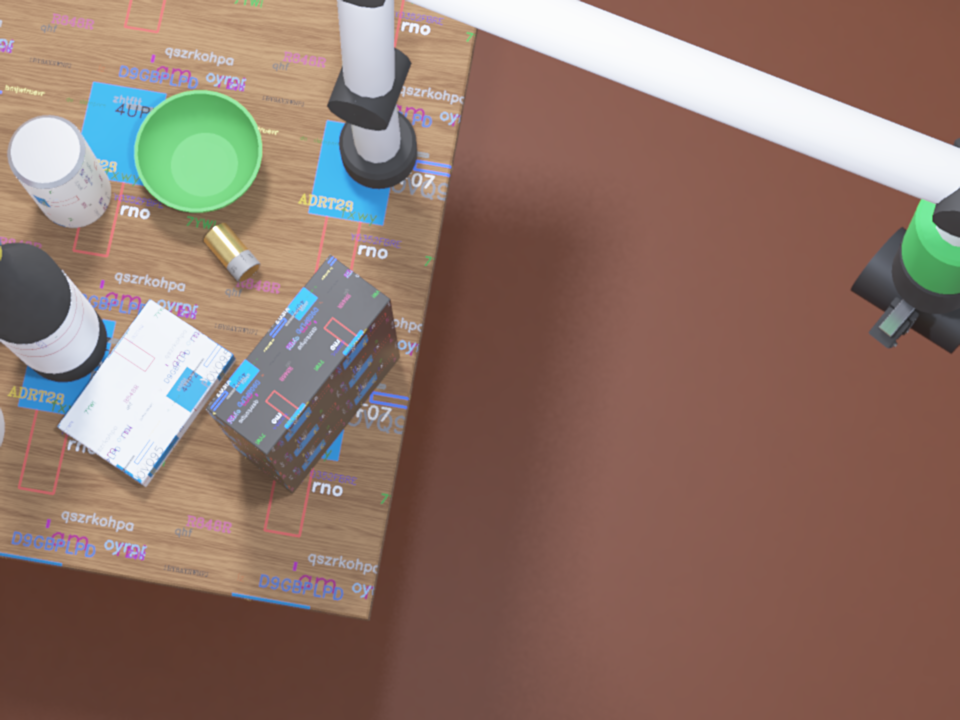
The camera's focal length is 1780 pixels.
**Is the bowl @ column 198, row 151 at less than 0.9 m from the camera?**
No.

**Distance of the box @ column 147, row 393 relative to the battery @ column 232, row 252, in metres?**
0.15 m.

**Give me the range from the camera to the box @ column 147, row 393. Measure in metres.**
1.57 m.

**Which one is farther, camera-wise: pixel column 303, row 372 or pixel column 227, row 256?**
Pixel column 227, row 256.

**Tell me if the battery @ column 232, row 252 is beyond 3 m from the camera.**
No.

**camera to pixel column 388, row 361 distance pls
Measure in metres.**
1.56 m.

**Estimate how far from the lens pixel column 419, row 385 is. Measure in metres.**
2.29 m.

**What distance separates pixel column 927, row 239 from the camera, in metres?**
1.31 m.

